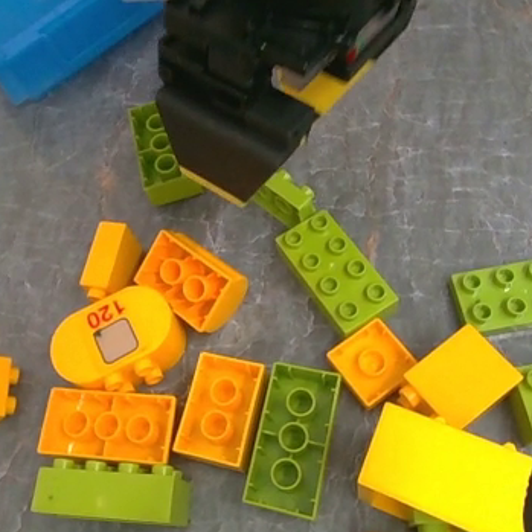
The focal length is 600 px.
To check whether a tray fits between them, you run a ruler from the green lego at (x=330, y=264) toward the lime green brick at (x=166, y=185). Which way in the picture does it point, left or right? left
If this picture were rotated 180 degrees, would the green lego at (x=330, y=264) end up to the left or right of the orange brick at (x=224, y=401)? left
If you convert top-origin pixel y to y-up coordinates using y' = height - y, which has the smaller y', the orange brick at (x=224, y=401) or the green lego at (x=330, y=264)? the orange brick
